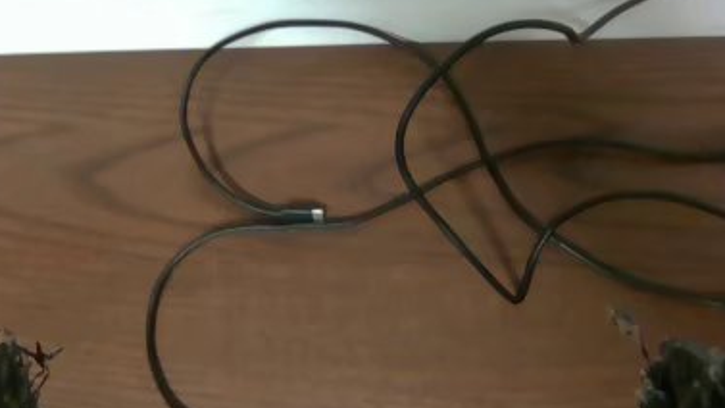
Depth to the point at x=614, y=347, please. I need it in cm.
36.9 cm.
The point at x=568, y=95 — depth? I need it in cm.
42.3 cm.
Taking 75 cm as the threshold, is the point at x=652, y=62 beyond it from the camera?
No.
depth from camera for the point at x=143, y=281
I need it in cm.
40.7 cm.
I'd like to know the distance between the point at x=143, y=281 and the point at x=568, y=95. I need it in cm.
30.9 cm.
